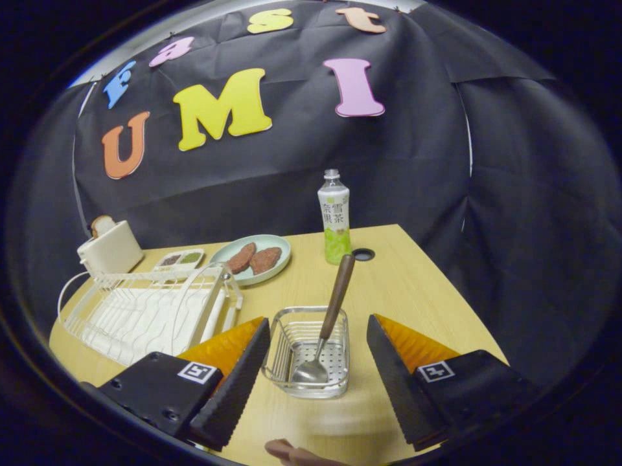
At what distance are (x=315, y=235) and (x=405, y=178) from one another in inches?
14.86

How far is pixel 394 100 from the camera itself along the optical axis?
20.25 inches

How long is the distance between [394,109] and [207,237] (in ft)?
2.753

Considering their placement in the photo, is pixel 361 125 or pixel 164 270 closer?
pixel 164 270

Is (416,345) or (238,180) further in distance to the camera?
(238,180)

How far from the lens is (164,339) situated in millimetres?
233

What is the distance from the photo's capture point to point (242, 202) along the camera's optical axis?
665 millimetres

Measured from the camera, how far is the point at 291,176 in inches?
24.93

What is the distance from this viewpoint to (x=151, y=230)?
0.693 m

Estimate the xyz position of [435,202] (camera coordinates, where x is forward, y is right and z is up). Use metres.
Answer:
(0.657, 0.453, 0.133)

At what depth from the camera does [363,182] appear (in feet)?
2.102

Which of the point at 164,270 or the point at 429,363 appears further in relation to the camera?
the point at 164,270

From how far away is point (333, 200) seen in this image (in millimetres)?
368

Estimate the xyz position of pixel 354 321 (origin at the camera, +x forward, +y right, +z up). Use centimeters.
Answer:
(27.9, 6.4, -15.0)

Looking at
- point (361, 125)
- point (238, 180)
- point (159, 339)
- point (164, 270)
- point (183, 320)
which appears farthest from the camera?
point (238, 180)

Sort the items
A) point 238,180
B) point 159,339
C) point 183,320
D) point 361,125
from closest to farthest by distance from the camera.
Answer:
point 159,339 → point 183,320 → point 361,125 → point 238,180

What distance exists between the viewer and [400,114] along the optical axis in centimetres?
53.6

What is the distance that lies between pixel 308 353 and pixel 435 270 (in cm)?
29.7

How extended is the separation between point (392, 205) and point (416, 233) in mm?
169

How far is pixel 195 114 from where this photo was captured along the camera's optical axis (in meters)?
0.517

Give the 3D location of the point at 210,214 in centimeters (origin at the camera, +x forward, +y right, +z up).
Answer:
(67.8, -35.8, 7.7)

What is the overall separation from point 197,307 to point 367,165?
0.634m

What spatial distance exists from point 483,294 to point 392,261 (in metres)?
0.549
